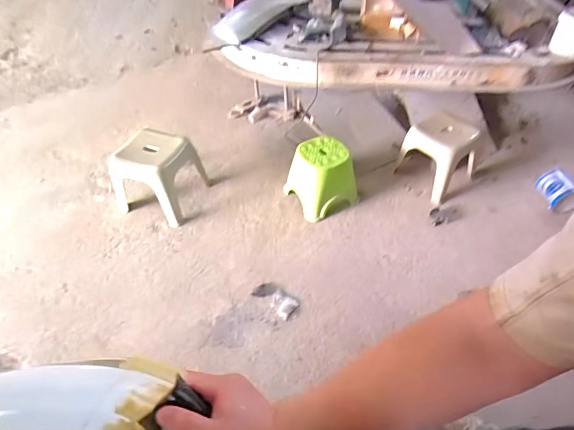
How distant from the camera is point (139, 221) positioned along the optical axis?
1808 millimetres

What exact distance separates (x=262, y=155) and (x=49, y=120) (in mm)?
1328

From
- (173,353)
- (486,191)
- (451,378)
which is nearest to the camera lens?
(451,378)

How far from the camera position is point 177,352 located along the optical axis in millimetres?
1401

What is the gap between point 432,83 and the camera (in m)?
1.836

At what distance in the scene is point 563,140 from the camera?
2.238 m

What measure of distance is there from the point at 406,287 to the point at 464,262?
30.2 centimetres

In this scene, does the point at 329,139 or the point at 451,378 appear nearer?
the point at 451,378

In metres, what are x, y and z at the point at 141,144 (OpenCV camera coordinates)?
(-0.637, -0.313, 1.713)

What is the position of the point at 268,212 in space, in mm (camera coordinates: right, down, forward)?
(-85, -11, 1857)

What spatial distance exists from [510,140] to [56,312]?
8.249 ft

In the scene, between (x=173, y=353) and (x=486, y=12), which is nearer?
(x=173, y=353)

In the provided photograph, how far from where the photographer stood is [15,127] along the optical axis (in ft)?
7.634

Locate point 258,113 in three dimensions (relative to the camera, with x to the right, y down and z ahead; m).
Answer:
(-0.171, -0.636, 2.361)

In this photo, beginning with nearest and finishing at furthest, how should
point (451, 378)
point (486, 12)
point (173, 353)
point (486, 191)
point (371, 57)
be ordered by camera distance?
point (451, 378)
point (173, 353)
point (371, 57)
point (486, 191)
point (486, 12)

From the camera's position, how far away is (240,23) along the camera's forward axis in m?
1.733

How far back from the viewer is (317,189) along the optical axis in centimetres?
171.5

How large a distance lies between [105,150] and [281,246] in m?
1.222

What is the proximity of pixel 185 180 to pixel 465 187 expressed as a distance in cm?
151.2

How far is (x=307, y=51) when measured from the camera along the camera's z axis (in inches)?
66.69

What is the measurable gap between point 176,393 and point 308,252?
1.332 metres

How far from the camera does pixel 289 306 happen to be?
4.950 feet

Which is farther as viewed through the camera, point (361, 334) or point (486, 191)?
point (486, 191)
